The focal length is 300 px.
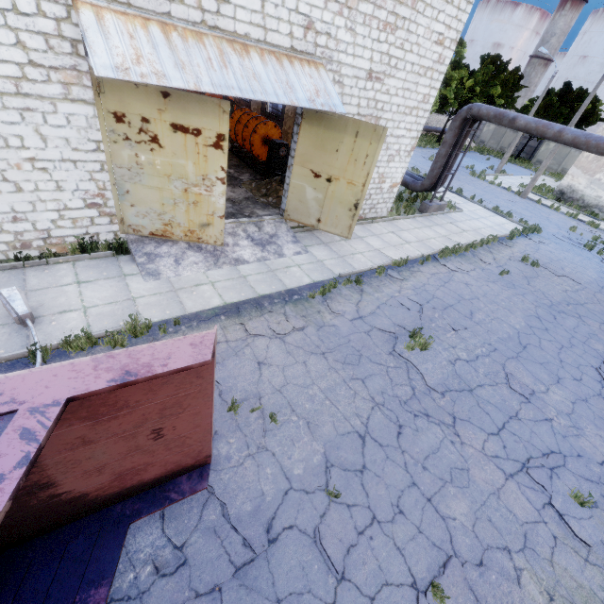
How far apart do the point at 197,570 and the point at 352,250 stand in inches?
402

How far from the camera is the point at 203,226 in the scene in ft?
29.1

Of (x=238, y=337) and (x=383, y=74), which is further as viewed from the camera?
(x=383, y=74)

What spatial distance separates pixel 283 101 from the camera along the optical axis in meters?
7.48

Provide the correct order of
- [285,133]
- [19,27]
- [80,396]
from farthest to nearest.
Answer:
[285,133]
[19,27]
[80,396]

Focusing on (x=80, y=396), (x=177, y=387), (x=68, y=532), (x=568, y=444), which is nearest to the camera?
(x=80, y=396)

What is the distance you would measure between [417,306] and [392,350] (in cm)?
251

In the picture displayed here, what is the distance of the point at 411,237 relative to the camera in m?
14.0

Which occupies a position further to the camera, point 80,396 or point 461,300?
point 461,300

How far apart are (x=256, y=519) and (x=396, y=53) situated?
13512mm

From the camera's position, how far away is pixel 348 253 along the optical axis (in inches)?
456

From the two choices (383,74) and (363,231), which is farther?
(363,231)

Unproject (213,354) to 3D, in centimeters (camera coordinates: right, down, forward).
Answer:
(-93, 55, 319)

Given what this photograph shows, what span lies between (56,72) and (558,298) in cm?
1723

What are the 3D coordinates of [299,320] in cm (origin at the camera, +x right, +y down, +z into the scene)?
(-6, 49, 804)

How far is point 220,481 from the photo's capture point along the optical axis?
15.6 ft

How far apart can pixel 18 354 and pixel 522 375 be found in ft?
38.2

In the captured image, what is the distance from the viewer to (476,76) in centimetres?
3503

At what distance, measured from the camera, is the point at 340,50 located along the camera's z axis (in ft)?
29.8

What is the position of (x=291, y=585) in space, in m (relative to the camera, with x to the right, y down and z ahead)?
(-0.15, 3.80, 4.04)

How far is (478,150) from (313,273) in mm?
45348

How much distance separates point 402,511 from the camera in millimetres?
5023

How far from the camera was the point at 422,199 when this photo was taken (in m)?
18.5
